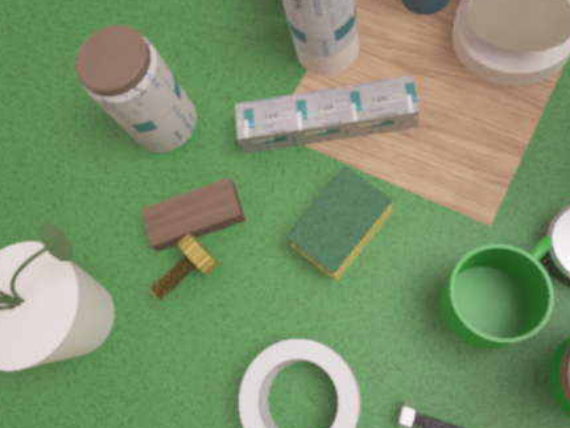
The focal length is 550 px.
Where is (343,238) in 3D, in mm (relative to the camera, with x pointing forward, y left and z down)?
(554, -59, 25)

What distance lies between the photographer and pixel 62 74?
0.729 meters

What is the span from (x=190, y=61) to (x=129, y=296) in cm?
30.5

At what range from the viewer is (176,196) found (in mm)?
618

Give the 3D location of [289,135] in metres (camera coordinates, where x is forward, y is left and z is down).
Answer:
(0.608, -0.005, -0.088)

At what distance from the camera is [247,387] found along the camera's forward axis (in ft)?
1.706

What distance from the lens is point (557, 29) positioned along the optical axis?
0.513 metres

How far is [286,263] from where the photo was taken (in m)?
0.598

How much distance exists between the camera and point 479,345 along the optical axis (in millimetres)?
516

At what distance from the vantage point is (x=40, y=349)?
503 mm

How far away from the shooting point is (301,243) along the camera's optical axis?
560 millimetres

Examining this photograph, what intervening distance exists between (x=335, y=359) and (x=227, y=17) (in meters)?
0.455

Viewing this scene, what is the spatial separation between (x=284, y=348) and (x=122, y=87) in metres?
0.296

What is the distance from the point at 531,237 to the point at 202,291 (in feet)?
1.155
